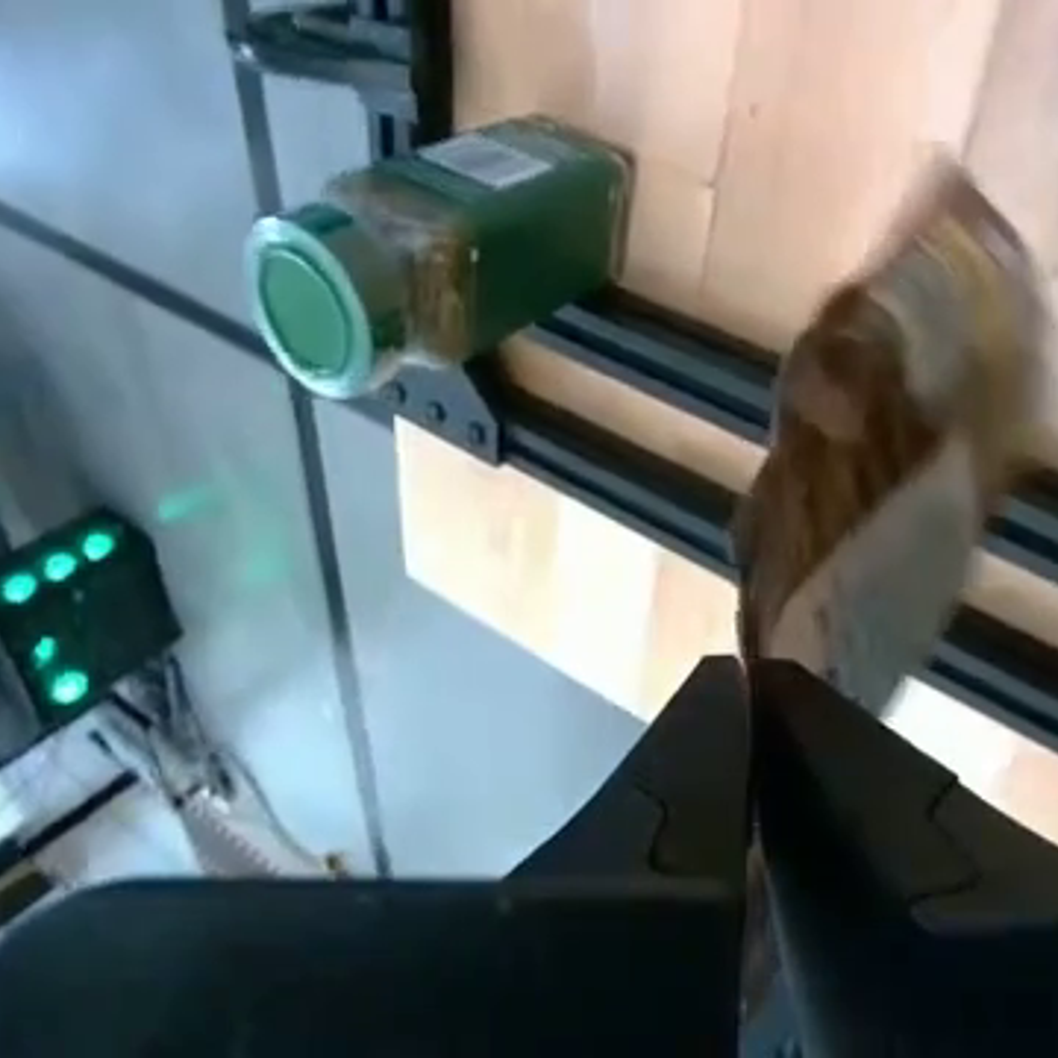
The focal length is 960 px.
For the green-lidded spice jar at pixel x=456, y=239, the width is 51 millimeters.
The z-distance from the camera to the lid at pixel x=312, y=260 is 212 millimeters.
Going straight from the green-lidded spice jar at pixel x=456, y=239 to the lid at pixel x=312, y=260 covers 34 millimeters.
